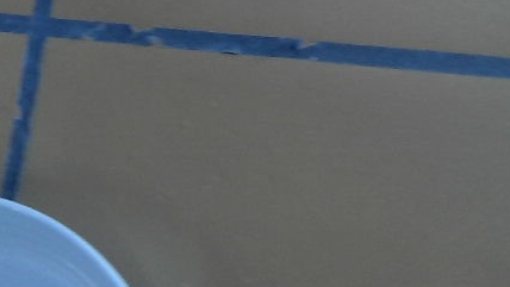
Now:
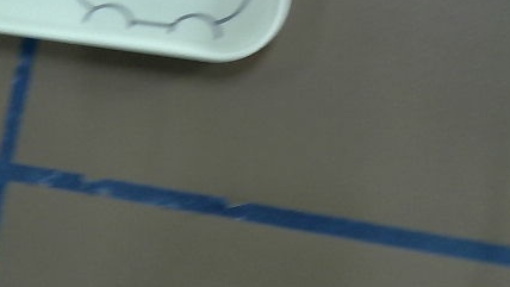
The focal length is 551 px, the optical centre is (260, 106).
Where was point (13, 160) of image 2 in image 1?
[51, 15]
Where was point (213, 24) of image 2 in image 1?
out of view
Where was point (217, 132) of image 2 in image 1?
out of view
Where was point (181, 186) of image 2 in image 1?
[240, 28]
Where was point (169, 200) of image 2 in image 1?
[228, 44]
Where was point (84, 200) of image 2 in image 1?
[133, 52]
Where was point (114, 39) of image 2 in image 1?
out of view
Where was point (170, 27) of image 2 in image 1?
out of view
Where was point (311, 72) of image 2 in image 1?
out of view
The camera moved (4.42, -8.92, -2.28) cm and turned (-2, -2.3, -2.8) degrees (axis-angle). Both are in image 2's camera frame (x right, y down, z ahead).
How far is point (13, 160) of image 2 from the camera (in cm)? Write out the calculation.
In image 1: (51, 15)
Lens distortion: small
Without the rotation = (51, 15) rotated by (2, 2.3, 2.8) degrees = (80, -13)
Disparity in y = -13 - 160 = -173 px
Pixels from centre = -13 - 106 = -119 px
Depth = (focal length * move down - pixels from centre * move ahead) / disparity = (551 * (-8.92) - (-119) * (-2.28)) / (-173) = (-4914.92 - 271.32) / (-173) = -5186.24 / (-173) = 30.0 cm
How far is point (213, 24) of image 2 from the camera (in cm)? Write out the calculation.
In image 1: out of view, so can't triangulate
Depth ≈ 29.4 cm
